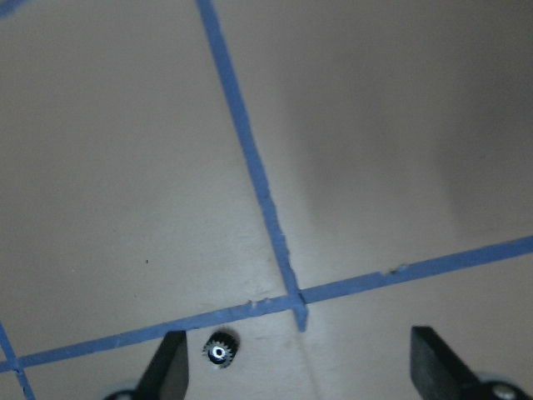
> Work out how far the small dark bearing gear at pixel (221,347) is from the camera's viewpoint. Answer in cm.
The depth is 29.0 cm.
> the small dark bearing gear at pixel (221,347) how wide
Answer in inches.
Looks like 0.9 in.
